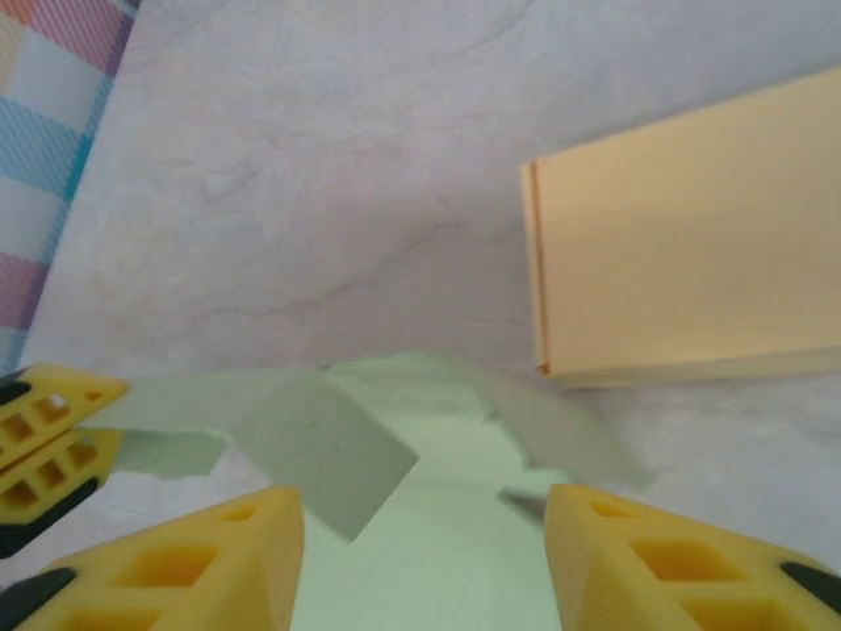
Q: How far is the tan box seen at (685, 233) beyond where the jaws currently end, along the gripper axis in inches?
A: Approx. 4.9 inches.
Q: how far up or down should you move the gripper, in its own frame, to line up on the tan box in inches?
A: Roughly 0.6 inches up.
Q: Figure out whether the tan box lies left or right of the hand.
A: My answer: right.
